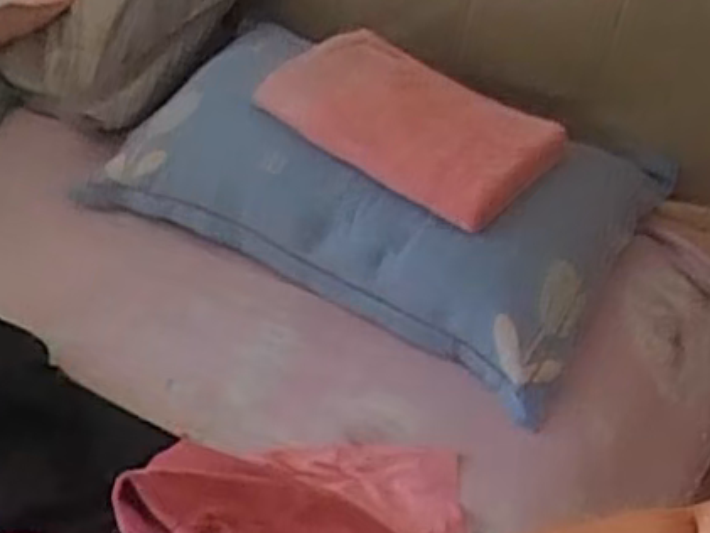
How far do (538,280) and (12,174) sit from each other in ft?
2.51

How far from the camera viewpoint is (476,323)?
4.124 feet

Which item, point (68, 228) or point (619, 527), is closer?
point (619, 527)

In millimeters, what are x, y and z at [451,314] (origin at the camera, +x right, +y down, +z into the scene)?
(120, 60, 1263)

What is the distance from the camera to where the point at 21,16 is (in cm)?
157.4

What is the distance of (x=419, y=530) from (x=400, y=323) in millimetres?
276

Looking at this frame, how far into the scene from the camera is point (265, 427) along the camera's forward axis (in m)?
1.20

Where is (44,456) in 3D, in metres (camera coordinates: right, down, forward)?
(-0.333, 0.203, 1.084)

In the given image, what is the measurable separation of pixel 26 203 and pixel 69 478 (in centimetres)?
49.6

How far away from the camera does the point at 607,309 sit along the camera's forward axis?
4.374ft

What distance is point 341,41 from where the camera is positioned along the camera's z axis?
1450 millimetres

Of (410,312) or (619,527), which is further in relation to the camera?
(410,312)

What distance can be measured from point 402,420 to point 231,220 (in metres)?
0.36

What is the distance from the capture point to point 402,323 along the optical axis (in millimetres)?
1290

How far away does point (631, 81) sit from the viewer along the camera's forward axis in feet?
4.94

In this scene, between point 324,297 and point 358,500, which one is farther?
point 324,297

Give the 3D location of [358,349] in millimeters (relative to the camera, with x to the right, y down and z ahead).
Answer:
(4, 107, 1302)

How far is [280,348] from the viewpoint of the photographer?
129.6cm

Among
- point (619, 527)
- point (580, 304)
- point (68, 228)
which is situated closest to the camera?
point (619, 527)

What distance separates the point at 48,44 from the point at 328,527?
970 mm

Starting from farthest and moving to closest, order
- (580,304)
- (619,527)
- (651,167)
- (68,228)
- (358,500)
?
(651,167), (68,228), (580,304), (358,500), (619,527)

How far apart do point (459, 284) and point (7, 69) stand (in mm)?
845

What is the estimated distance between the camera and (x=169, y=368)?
124.8cm
